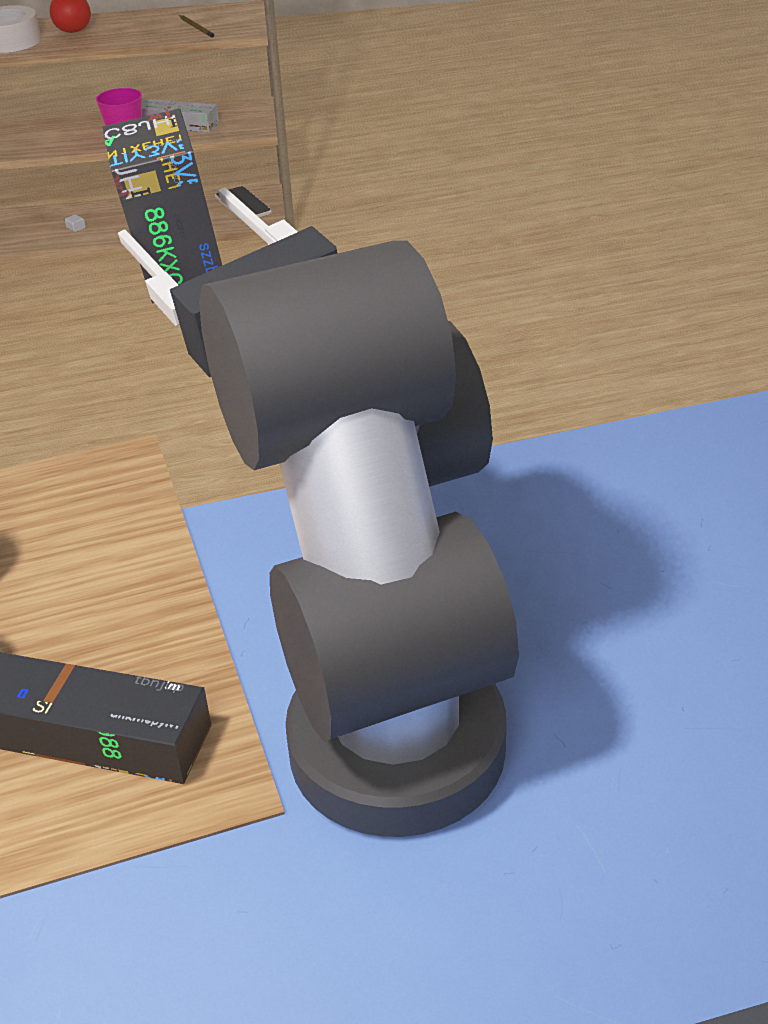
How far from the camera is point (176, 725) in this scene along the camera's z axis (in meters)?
0.76

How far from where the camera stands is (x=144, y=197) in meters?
0.96

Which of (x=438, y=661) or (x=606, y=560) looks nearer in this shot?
(x=438, y=661)

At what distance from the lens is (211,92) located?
3.24 meters

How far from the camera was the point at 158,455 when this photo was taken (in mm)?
1027

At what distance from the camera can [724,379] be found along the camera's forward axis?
7.091ft

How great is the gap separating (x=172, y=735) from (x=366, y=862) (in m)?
0.14

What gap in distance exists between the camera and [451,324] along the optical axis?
791 mm

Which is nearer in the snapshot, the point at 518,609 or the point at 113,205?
the point at 518,609

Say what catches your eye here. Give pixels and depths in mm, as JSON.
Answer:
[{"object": "box", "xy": [163, 194], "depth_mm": 963}]

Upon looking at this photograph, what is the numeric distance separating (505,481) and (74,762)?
0.39 metres

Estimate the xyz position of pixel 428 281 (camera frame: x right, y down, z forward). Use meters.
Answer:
(0.023, -0.119, 0.659)

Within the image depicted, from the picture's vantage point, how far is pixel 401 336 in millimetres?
651

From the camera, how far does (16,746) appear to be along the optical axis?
0.79 m

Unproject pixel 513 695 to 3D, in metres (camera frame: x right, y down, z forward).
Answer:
(0.083, 0.117, 0.818)

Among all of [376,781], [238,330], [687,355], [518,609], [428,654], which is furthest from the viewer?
[687,355]

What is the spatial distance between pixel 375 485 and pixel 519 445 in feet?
1.23

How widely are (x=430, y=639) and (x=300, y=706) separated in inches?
5.29
